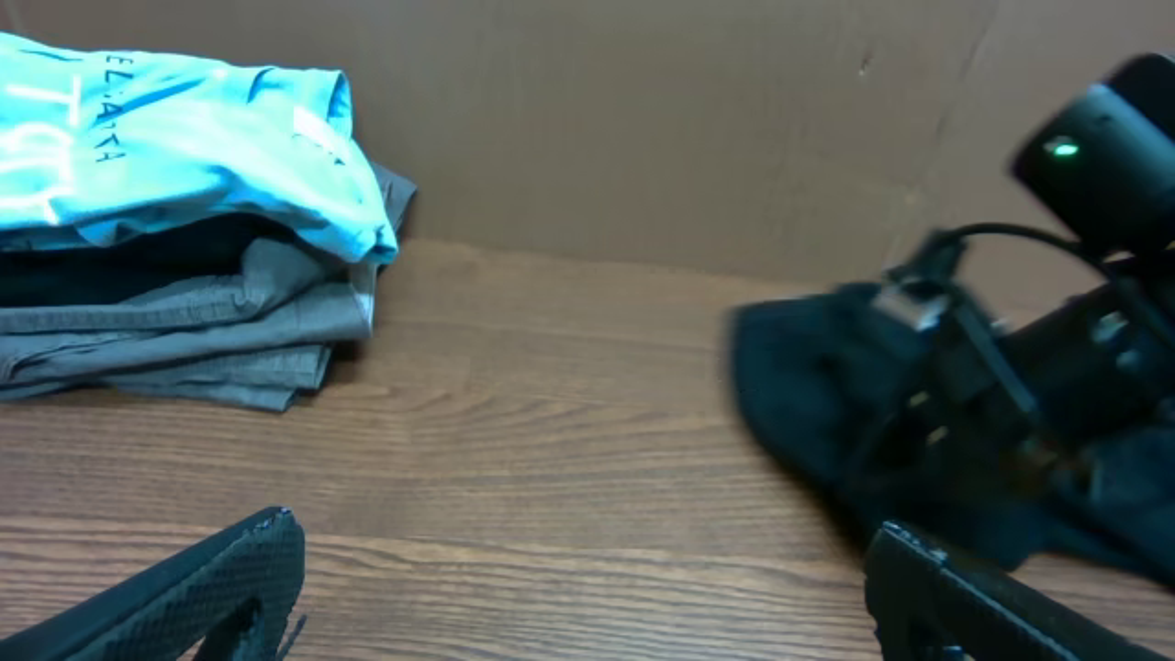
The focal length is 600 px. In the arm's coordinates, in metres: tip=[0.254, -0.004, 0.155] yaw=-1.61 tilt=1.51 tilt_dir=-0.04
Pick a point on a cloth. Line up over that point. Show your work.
Cloth: pixel (223, 134)
Where the gripper would land: below the picture
Gap right in the picture ≈ -0.219 m
Gap up in the picture ≈ 0.298 m
Picture right, in the arm's axes = (cos(yaw), sin(yaw)) = (cos(-1.61), sin(-1.61)) = (-0.039, -0.999)
Picture up, in the arm's axes = (-sin(yaw), cos(yaw)) = (0.999, -0.039)
Move = gap right * picture right + gap up * picture up = -0.219 * (-0.039, -0.999) + 0.298 * (0.999, -0.039) = (0.306, 0.207) m
New position = tip + move = (0.254, -0.004) + (0.306, 0.207) = (0.560, 0.203) m
Length of the move = sqrt(0.306^2 + 0.207^2) = 0.369 m
Lined up already (within 0.02 m)? 0.369 >= 0.02, so no
